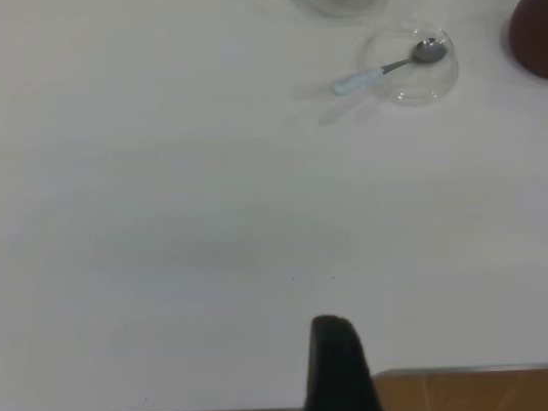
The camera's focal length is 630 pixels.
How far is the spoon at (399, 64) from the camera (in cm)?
60.3
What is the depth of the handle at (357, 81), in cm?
57.1
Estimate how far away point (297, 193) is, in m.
0.52
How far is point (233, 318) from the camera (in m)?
0.47
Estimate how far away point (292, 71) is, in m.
0.57
